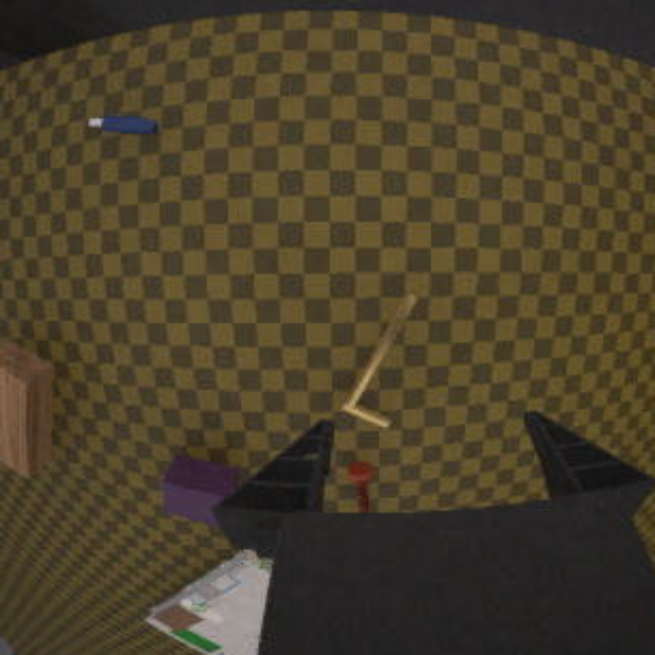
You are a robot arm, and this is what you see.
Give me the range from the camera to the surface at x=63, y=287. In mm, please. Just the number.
207
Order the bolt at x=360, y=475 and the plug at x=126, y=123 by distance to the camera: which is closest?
plug
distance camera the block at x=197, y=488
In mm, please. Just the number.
207
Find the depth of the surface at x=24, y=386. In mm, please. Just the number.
193
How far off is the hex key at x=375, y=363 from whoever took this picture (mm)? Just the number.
208
